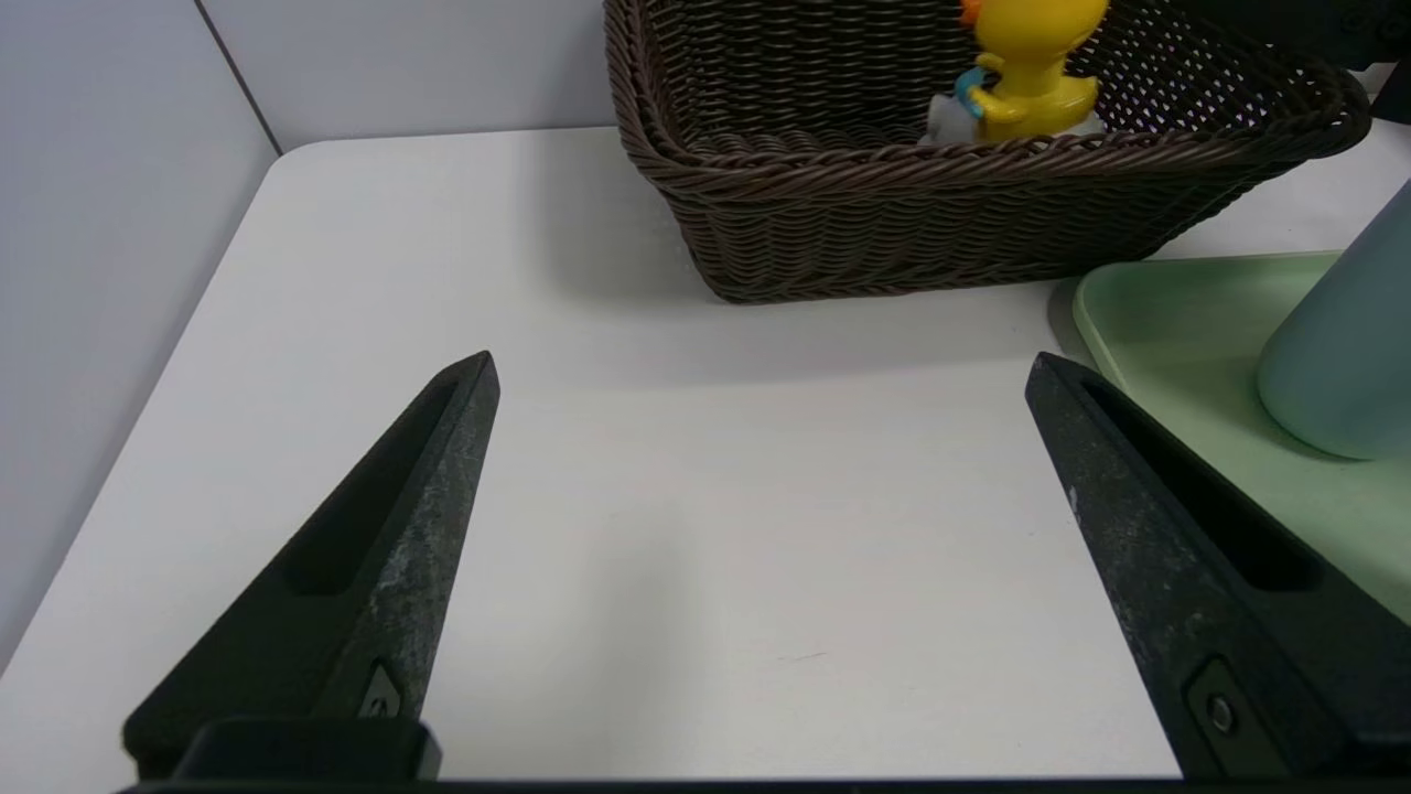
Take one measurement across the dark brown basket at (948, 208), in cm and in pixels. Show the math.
Real size ≈ 26.2 cm
Opposite edges: (626, 151), (1342, 151)
Size in pixels = 1342 - 626 = 716 px
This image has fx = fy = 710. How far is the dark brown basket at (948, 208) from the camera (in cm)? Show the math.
Depth = focal length * real size / size in pixels = 710 * 26.2 / 716 = 26.0 cm
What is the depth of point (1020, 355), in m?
0.319
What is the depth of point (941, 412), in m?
0.300
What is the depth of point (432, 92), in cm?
41.7
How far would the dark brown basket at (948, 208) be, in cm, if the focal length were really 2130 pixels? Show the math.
Depth = focal length * real size / size in pixels = 2130 * 26.2 / 716 = 77.9 cm
